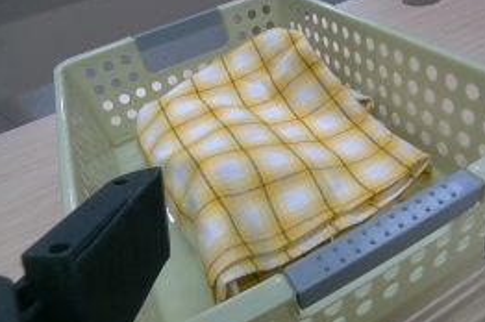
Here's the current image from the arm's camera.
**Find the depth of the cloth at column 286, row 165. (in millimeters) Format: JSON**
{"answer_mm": 241}

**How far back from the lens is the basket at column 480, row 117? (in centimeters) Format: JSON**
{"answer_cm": 21.5}

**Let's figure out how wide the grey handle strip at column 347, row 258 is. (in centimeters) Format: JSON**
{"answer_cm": 1.4}

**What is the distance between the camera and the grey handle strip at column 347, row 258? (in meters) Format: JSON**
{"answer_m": 0.130}

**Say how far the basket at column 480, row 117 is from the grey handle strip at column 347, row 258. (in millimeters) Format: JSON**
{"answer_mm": 130}

